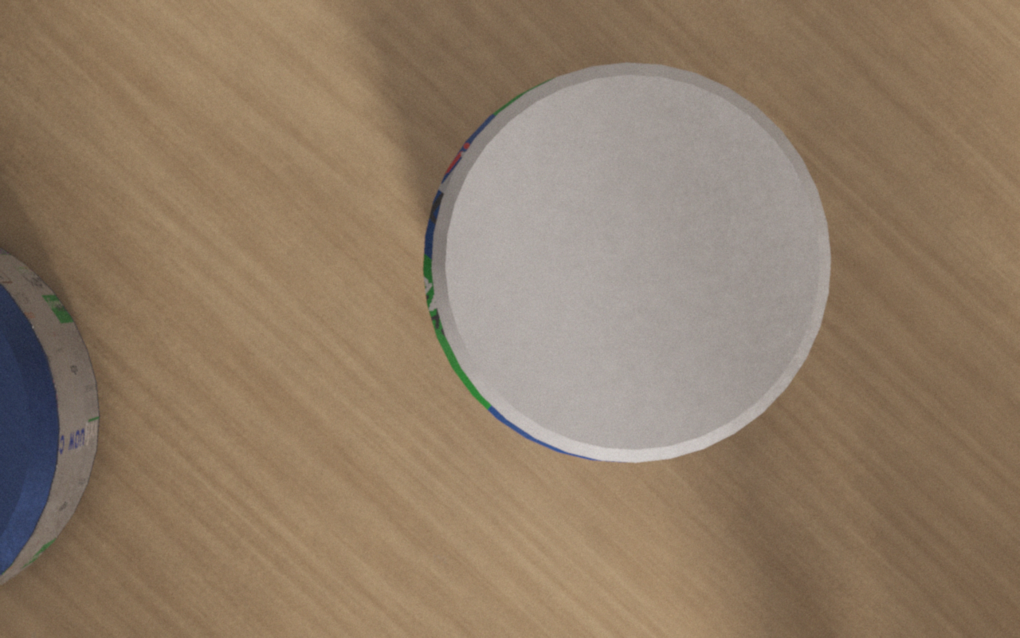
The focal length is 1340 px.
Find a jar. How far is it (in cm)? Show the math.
Pixel: (626, 263)
Edges: (570, 73), (683, 454)
Span in the image = √((683 − 570)² + (454 − 73)²) = 397 px
Physical span ≈ 5.5 cm
Depth = focal length × physical span ÷ span in the image = 1340 × 5.5 ÷ 397 = 18.6 cm
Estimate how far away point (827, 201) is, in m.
0.297
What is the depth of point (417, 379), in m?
0.298
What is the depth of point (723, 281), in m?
0.185
